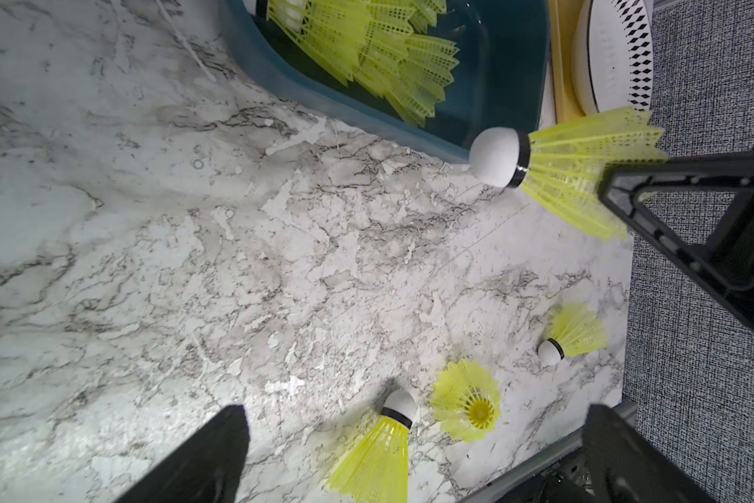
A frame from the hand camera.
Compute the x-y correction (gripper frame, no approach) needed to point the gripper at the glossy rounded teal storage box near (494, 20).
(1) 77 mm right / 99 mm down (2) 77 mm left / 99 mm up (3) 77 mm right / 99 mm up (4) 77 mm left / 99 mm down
3
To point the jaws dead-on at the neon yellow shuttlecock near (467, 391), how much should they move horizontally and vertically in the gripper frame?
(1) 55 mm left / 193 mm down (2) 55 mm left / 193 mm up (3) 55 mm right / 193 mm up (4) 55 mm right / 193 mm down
4
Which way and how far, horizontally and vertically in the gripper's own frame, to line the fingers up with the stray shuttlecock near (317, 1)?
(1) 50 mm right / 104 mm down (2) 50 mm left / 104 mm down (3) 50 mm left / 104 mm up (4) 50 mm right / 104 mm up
3
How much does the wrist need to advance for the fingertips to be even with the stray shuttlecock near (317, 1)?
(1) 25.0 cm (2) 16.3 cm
2
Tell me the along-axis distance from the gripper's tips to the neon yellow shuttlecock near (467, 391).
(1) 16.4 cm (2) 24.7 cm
1
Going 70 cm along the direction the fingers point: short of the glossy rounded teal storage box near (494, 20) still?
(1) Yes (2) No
2
